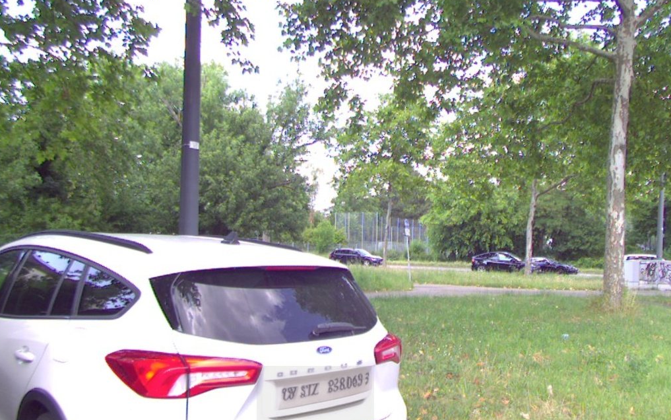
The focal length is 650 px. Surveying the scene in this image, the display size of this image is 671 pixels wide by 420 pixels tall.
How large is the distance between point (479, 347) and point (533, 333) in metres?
1.48

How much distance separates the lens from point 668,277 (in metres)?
31.3

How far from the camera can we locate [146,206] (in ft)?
87.1

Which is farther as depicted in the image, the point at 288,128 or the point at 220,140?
the point at 288,128

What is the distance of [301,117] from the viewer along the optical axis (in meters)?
26.9

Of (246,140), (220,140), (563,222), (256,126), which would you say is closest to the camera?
(220,140)

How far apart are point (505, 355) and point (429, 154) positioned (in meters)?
37.0

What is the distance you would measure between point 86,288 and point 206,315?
29.2 inches

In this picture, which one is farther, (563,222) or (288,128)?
(563,222)

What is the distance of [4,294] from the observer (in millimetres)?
3935

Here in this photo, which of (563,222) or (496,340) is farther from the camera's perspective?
(563,222)

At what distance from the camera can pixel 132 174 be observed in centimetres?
2331

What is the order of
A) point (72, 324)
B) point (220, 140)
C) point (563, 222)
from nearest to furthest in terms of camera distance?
point (72, 324) < point (220, 140) < point (563, 222)

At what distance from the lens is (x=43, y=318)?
3495 mm

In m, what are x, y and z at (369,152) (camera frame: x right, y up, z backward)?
(2.31, 3.70, -44.27)

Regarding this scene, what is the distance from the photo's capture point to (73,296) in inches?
133

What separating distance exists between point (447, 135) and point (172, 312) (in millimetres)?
35315

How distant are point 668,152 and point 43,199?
20.2 m

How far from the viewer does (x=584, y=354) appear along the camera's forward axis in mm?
7589

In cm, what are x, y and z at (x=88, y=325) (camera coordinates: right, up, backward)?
(-119, -53, -314)

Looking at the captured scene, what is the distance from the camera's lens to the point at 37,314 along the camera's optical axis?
3496mm

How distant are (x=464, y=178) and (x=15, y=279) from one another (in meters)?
32.1

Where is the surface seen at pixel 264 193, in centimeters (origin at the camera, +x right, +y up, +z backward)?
(-288, 65, -2680)
